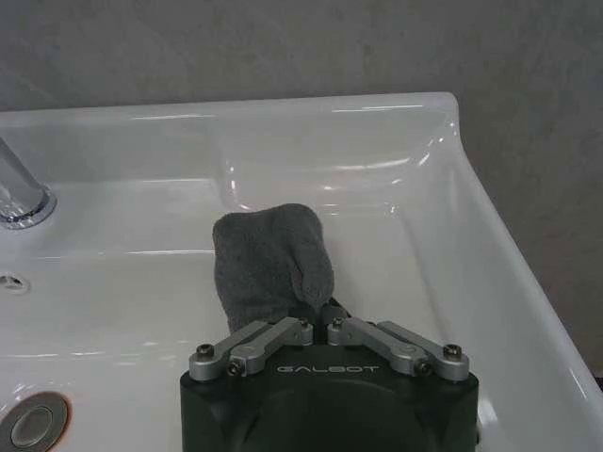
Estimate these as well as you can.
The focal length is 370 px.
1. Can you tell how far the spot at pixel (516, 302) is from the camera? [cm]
22.9 centimetres
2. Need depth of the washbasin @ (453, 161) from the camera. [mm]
316 millimetres
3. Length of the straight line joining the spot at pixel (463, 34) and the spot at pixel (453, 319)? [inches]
9.4 inches
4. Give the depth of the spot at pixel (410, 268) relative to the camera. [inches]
11.4 inches
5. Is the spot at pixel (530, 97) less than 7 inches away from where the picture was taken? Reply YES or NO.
NO
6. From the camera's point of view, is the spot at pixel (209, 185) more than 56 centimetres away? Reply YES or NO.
NO
